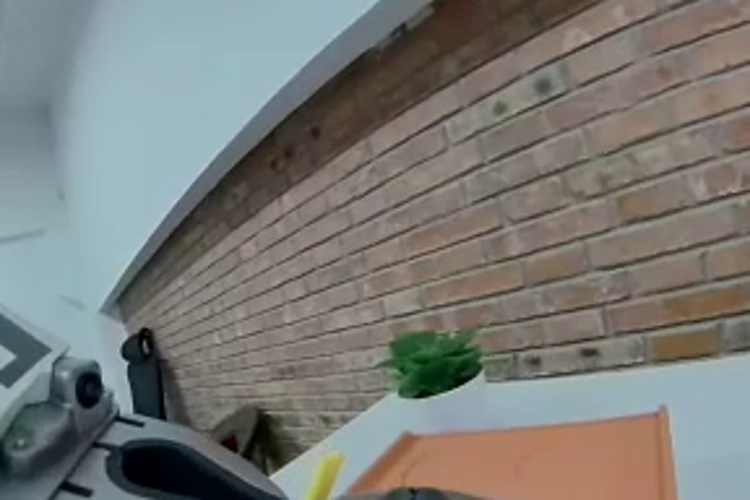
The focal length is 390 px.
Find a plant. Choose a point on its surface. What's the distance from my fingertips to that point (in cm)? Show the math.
Where the fingertips would meet: at (387, 483), depth: about 10.7 cm
Plant: at (428, 363), depth: about 42.9 cm
Ahead = object depth - fingertip depth = 42.9 - 10.7 = 32.2 cm
Right of the fingertips: about 2.5 cm
Down from the fingertips: about 1.8 cm
Distance = sqrt(ahead^2 + right^2 + down^2) = sqrt(32.2^2 + 2.5^2 + 1.8^2) = 32.3 cm
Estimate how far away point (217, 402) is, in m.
1.76
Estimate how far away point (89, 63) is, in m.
1.55
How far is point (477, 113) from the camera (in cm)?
68.6
